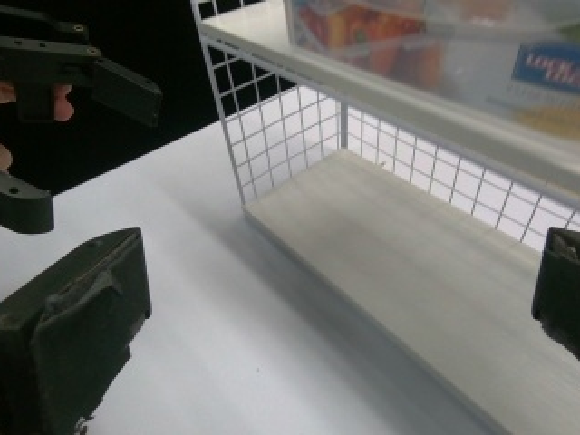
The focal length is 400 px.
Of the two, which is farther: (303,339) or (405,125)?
(303,339)

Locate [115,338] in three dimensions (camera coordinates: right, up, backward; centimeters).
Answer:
(-3.2, -2.2, -7.3)

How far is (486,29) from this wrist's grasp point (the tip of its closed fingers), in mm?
95

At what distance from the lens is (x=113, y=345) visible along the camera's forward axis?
0.237ft

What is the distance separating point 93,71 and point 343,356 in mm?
257

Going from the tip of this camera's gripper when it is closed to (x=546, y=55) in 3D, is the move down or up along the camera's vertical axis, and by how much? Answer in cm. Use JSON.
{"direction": "up", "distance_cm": 6.0}

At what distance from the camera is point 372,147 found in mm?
494

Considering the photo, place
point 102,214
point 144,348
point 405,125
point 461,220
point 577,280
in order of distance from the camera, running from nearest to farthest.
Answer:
1. point 577,280
2. point 405,125
3. point 144,348
4. point 461,220
5. point 102,214

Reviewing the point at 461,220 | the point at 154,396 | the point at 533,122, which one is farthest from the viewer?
the point at 461,220

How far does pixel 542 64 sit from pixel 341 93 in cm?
10.5

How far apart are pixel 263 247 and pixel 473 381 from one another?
8.69 inches

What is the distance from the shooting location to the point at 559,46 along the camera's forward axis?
0.122 meters

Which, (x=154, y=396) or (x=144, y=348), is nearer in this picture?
(x=154, y=396)

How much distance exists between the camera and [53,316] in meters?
0.058

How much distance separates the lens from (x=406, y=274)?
1.107 feet

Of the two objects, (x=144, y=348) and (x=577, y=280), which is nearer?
(x=577, y=280)

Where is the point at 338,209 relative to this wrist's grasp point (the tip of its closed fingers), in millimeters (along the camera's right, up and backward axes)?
(37, 15, -295)

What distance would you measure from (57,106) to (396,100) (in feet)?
0.637

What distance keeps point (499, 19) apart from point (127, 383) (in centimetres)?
33.5

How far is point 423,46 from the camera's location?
16.0 centimetres

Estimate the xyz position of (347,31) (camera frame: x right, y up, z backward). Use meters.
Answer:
(0.028, 0.090, -0.189)

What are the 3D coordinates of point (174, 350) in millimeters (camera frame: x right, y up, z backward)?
(-95, -110, -329)

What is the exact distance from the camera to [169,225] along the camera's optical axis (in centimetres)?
44.1

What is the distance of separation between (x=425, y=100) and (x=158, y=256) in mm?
319

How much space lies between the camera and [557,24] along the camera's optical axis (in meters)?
0.118

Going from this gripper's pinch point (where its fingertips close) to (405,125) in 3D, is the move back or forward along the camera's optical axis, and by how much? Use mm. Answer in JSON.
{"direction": "forward", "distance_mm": 76}

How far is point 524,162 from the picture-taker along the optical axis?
0.481 ft
